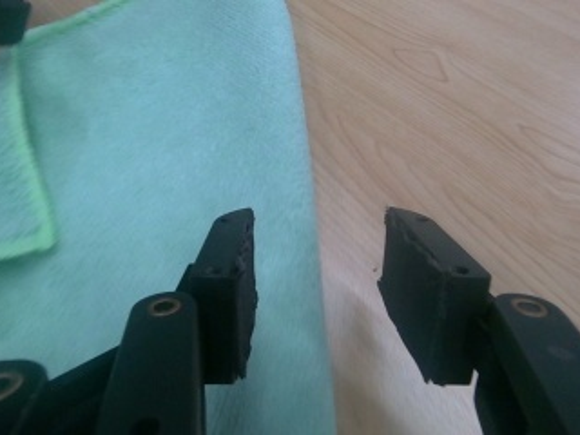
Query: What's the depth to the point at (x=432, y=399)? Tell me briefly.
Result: That's 12.5cm.
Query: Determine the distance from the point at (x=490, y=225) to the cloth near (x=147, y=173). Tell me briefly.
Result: Around 13.9cm, point to point.
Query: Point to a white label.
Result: There isn't a white label in this view.
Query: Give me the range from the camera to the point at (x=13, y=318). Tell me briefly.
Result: Somewhere near 12.9cm.
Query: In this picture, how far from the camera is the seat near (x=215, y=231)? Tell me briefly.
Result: I can't see the seat here.
